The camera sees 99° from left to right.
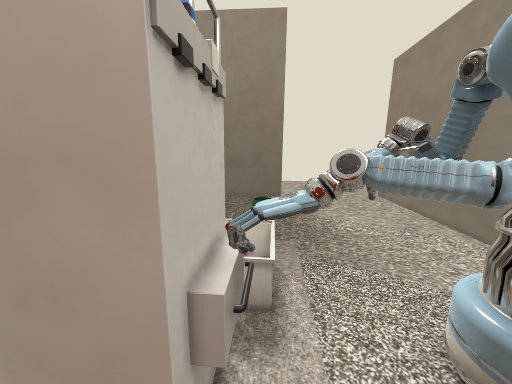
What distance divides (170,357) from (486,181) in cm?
53.2

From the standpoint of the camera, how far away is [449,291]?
1.01 m

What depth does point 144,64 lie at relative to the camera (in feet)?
0.86

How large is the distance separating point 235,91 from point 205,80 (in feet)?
8.57

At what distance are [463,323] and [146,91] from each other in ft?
3.01

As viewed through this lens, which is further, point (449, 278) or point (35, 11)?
point (449, 278)

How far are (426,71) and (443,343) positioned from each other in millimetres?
2517

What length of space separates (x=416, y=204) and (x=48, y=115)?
2.83m

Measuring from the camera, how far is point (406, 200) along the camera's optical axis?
2.48 m

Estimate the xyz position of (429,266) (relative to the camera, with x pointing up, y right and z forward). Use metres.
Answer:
(-0.421, 0.980, 1.235)

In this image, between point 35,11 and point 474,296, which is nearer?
point 35,11

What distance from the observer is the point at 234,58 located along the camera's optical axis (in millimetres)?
2739

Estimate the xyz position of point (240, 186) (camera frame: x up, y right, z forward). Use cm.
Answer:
(7.7, -21.6, 304.2)

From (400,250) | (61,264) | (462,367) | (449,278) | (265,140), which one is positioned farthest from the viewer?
(265,140)

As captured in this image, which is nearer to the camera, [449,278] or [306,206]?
[306,206]

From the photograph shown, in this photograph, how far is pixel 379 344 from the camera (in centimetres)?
73.3

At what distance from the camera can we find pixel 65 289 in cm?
33.3

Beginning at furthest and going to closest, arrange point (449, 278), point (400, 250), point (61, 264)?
point (400, 250) > point (449, 278) > point (61, 264)

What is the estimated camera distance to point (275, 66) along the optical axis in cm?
271.9

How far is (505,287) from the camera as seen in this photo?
0.54 metres

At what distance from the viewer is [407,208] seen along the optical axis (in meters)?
2.46

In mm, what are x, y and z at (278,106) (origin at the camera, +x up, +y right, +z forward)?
(1097, 289, 2805)

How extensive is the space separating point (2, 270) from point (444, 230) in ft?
8.02
